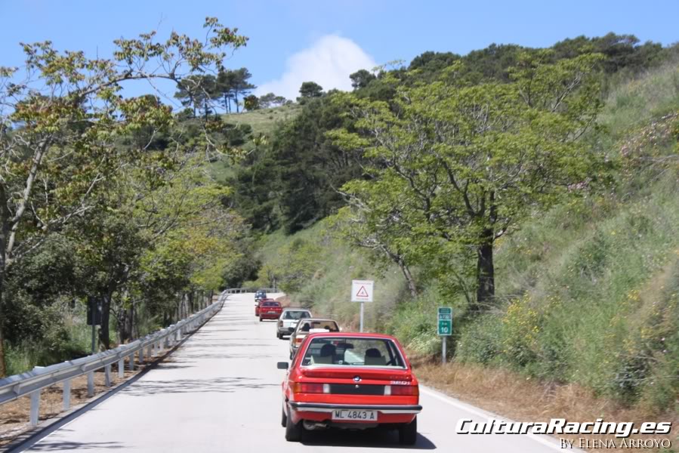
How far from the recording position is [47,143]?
51.9 ft

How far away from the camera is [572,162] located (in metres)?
19.2

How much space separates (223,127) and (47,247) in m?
9.31

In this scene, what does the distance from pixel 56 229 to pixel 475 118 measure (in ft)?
36.6

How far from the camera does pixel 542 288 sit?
18.6 m

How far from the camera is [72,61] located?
15.6 m

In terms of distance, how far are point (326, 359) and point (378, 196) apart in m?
12.1

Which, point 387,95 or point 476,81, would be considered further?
point 387,95

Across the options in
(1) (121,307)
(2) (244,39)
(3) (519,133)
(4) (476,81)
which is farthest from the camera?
(4) (476,81)

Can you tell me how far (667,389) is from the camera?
10742 mm

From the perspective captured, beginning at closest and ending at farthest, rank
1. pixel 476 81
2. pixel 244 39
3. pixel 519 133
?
pixel 244 39, pixel 519 133, pixel 476 81

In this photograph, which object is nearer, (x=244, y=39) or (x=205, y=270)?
(x=244, y=39)

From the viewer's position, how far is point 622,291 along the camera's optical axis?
583 inches

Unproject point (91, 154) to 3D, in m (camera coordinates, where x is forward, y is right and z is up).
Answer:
(16.75, -5.28, 1.53)

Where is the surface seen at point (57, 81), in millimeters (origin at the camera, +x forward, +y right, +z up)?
(15586, -5587, 2876)

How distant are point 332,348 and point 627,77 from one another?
119ft

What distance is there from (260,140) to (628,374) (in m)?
8.57

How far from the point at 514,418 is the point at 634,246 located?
640 centimetres

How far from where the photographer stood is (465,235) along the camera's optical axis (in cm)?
2000

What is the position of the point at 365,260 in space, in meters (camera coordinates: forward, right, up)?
(47.88, 1.61, -2.09)

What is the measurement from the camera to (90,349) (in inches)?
1288

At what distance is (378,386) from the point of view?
10.1 meters

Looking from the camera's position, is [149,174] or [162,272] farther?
[162,272]
